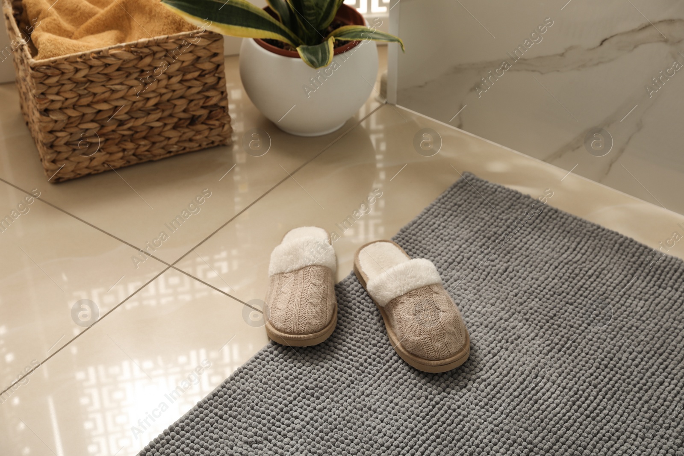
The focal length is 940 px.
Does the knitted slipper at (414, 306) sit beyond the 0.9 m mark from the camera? yes
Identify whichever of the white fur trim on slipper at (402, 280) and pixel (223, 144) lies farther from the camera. pixel (223, 144)
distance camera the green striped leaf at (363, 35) 1.57 m
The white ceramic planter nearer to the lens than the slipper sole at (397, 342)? no
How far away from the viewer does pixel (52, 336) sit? 1.42 m
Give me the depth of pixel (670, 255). 1.52 m
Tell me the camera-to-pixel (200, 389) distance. 1.37 m
